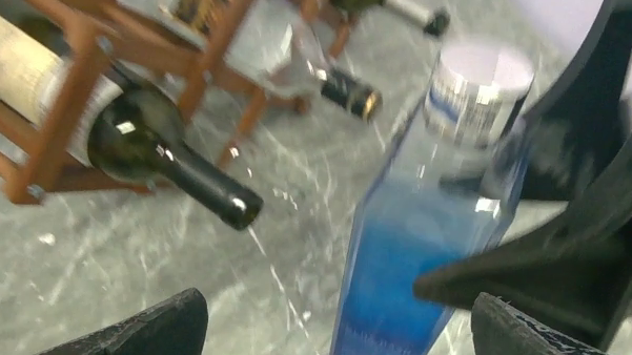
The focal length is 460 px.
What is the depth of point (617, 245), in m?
0.14
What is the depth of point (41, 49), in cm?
30.8
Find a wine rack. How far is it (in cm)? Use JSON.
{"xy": [110, 34], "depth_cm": 26.9}
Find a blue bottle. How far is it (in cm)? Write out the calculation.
Location: (436, 209)
Edge pixels: (367, 192), (477, 250)
Span in the image = sqrt((477 - 367)^2 + (250 - 192)^2) = 124 px
True span ≈ 5.1 cm
Distance from the camera = focal length * true span / span in the image = 460 * 5.1 / 124 = 18.9 cm
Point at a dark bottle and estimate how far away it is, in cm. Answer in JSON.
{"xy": [126, 141], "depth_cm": 31.0}
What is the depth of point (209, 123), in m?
0.54
